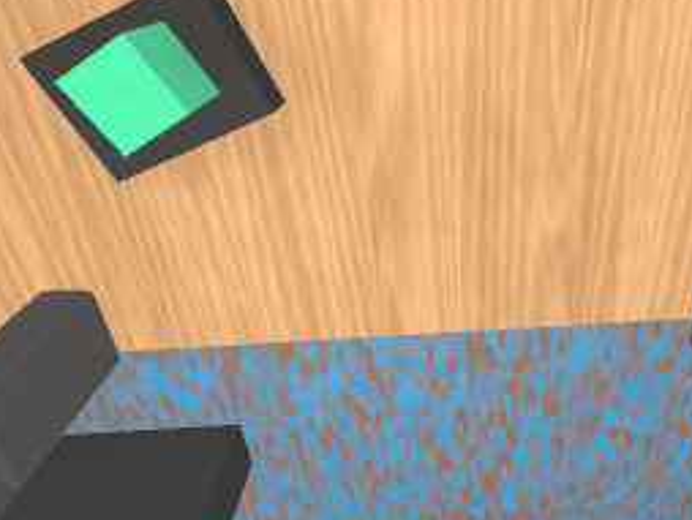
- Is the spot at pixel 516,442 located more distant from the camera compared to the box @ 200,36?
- Yep.
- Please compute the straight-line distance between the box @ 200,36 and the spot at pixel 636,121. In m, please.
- It's about 0.220m.
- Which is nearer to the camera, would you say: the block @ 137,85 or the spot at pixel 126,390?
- The block @ 137,85 is nearer the lens.
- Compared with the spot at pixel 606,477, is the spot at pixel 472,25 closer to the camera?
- Yep.
